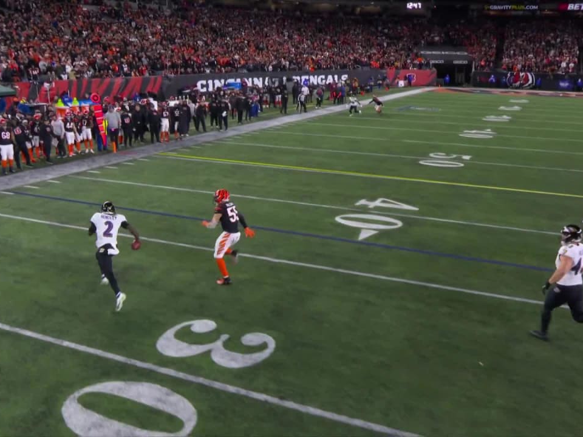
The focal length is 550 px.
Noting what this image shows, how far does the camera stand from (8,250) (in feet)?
32.9

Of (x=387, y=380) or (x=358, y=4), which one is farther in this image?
(x=358, y=4)

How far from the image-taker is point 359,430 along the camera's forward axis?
525cm

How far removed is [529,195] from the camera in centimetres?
1357

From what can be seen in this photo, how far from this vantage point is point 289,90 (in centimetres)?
3888

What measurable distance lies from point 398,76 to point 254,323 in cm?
4650

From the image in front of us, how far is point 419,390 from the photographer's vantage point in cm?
581

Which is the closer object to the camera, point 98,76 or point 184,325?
point 184,325

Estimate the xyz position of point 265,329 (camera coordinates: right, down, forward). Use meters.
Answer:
(-0.34, 1.45, 7.19)

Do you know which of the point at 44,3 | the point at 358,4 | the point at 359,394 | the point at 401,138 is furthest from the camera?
the point at 358,4

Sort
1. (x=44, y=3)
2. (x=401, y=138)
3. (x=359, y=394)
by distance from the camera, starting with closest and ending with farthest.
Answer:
(x=359, y=394)
(x=401, y=138)
(x=44, y=3)

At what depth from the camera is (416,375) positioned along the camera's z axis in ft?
20.0

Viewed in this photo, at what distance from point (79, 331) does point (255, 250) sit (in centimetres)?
358

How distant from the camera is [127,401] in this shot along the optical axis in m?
5.76

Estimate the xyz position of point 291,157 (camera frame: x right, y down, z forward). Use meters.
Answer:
(0.00, -2.03, 18.23)

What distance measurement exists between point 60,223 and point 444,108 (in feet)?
84.1

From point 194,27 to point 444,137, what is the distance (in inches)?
1006

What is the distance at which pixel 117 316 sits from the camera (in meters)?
7.64

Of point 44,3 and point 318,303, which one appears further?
point 44,3

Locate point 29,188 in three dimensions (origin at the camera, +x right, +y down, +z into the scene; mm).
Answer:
(-6685, -769, 14373)

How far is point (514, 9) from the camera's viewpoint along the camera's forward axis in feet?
175

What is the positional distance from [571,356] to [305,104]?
26992 millimetres

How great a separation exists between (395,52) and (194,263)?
164 ft
